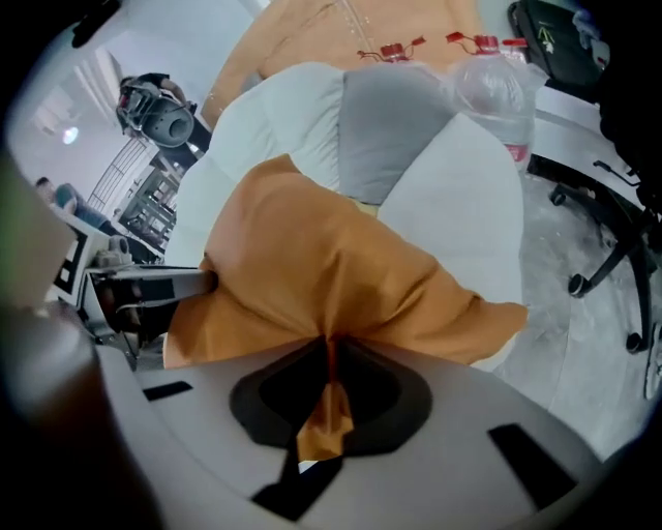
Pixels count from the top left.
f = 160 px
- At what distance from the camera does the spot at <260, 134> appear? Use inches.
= 13.0
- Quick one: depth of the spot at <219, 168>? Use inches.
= 14.9
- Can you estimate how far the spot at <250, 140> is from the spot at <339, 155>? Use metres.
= 0.258
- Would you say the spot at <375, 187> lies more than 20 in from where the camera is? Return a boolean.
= False
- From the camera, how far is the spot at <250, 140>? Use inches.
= 13.4
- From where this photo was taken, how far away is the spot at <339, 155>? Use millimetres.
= 334
